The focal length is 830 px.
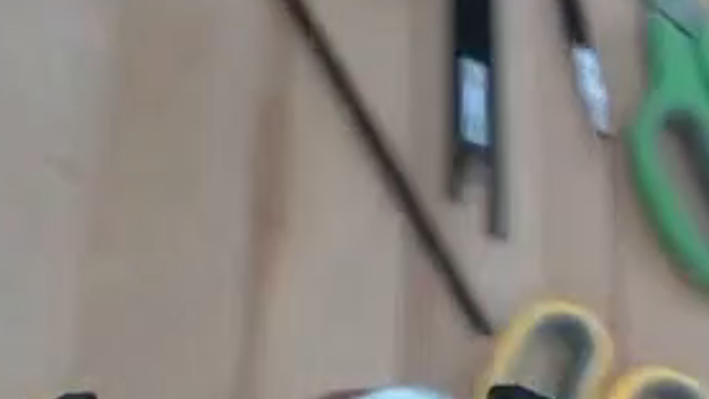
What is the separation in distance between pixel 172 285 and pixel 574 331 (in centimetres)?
11.9

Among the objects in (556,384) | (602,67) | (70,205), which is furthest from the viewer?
(602,67)

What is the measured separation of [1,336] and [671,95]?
223 mm

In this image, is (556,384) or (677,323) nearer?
(556,384)

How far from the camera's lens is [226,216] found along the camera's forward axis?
9.53 inches

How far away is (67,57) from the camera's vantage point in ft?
0.803

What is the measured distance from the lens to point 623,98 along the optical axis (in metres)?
0.297

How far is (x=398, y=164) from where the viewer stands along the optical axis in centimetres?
26.3

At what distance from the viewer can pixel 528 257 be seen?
26.6 centimetres

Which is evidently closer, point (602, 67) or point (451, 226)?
point (451, 226)

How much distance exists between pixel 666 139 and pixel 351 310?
125 mm

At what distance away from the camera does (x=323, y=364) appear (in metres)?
0.235

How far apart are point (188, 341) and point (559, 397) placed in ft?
0.354

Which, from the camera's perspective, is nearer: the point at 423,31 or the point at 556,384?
the point at 556,384

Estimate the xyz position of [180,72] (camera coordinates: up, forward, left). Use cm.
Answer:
(3.9, 25.4, 5.4)

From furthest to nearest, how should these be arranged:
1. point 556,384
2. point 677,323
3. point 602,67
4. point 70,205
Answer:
point 602,67
point 677,323
point 556,384
point 70,205

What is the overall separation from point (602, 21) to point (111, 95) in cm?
17.0

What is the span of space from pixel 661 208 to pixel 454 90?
0.244 ft

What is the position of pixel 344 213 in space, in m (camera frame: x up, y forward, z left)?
(-0.005, 0.253, 0.004)

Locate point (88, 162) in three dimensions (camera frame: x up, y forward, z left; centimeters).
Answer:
(1.1, 23.5, 7.8)

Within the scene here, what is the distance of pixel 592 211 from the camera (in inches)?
10.95

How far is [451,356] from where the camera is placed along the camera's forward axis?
0.247 meters

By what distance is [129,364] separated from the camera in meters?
0.218
